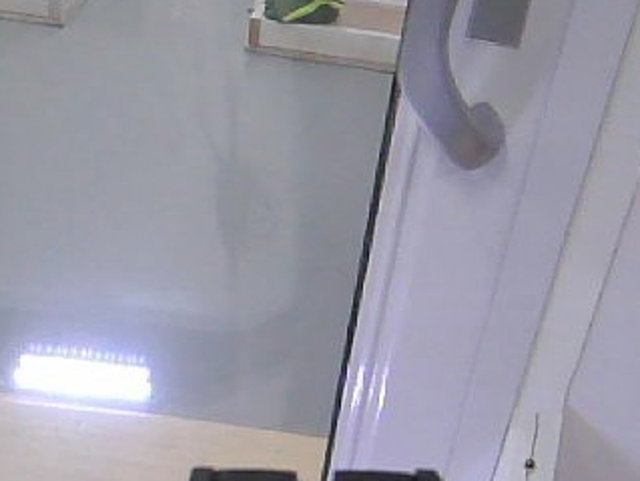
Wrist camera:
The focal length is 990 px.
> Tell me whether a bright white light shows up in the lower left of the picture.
Yes, a bright white light is visible there.
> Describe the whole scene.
A white door or window frame with a curved grey handle fills the right side of the view. To its left is a greyish, glass-like surface with a bright row of white light near the bottom and, at the top, shallow pale trays or shelves, one holding something green. The dark tips of what looks like a gripper poke in at the bottom edge.
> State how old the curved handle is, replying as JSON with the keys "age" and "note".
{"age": null, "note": "The handle's age can't be told from the photo."}
> Which of the surface at (582, 325) and the surface at (277, 13) is at the front, depth-wise?
the surface at (277, 13)
> Can you estimate how far the handle at (426, 31) is from the surface at (378, 293)? Give it in centimetres.
18.1 centimetres
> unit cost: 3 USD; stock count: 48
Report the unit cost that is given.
3 USD
